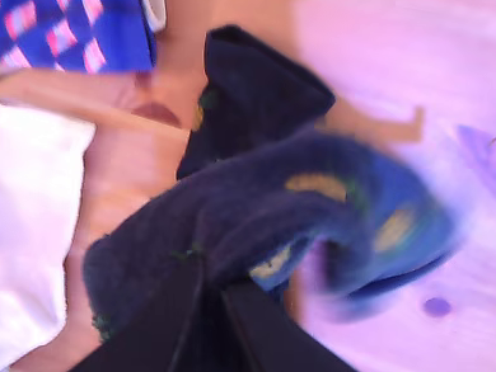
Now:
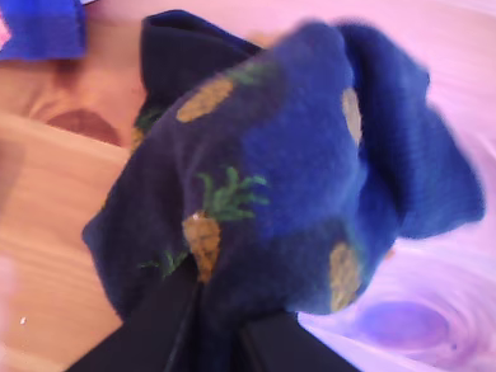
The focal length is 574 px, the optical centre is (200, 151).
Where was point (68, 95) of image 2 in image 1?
[144, 92]
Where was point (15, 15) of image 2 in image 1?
[108, 47]
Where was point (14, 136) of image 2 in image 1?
[111, 121]
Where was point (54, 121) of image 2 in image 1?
[136, 111]
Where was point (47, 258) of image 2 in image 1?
[135, 203]
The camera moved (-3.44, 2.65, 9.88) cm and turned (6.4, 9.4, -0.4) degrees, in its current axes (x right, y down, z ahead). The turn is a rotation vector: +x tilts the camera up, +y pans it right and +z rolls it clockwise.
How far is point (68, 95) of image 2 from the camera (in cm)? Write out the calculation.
Same point in image 1: (144, 92)
Lens distortion: small
Without the rotation = (144, 92) rotated by (-6.4, -9.4, 0.4) degrees = (47, 155)
Shift in y = 155 - 95 = 60 px
Pixels from centre = 155 - 151 = 4 px
Depth = (focal length * move down - pixels from centre * move ahead) / shift = (574 * 2.65 - 4 * 9.88) / 60 = (1521.1 - 39.52) / 60 = 1481.58 / 60 = 24.7 cm
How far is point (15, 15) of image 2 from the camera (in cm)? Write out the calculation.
Same point in image 1: (108, 47)
Lens distortion: small
Without the rotation = (108, 47) rotated by (-6.4, -9.4, 0.4) degrees = (10, 108)
Shift in y = 108 - 15 = 93 px
Pixels from centre = 108 - 151 = -43 px
Depth = (focal length * move down - pixels from centre * move ahead) / shift = (574 * 2.65 - (-43) * 9.88) / 93 = (1521.1 - (-424.84)) / 93 = 1945.94 / 93 = 20.9 cm
